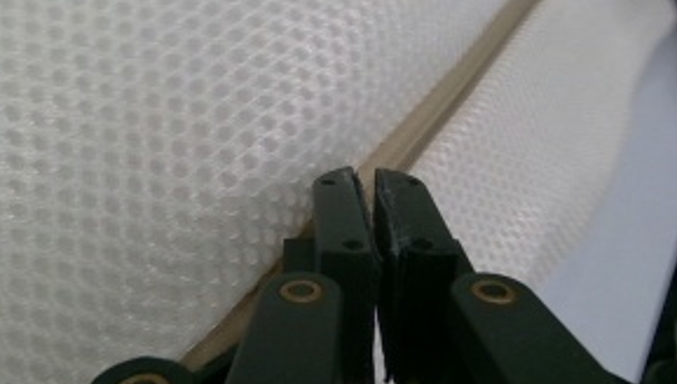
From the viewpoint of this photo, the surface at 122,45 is 0.111 m away.
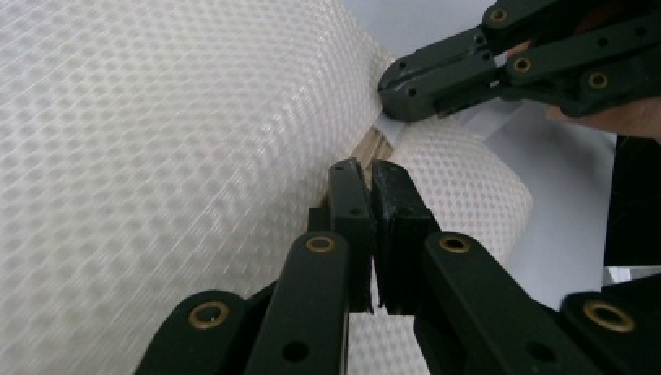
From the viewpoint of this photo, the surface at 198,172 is 0.096 m away.
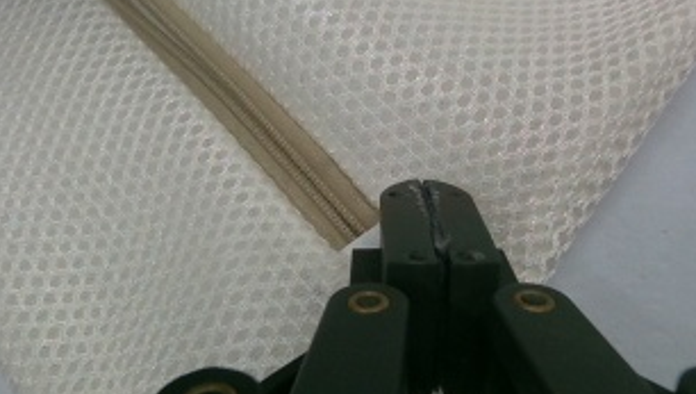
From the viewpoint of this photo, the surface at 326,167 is 0.104 m away.
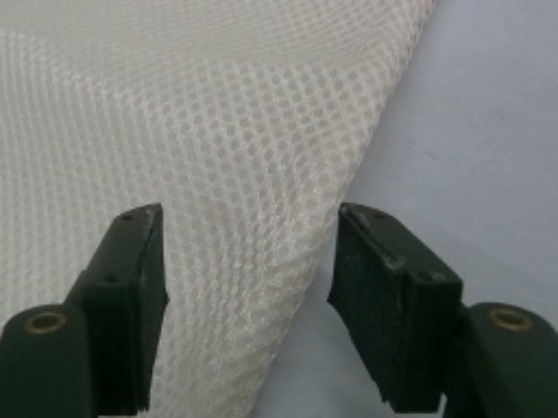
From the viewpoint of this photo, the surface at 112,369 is 0.069 m away.
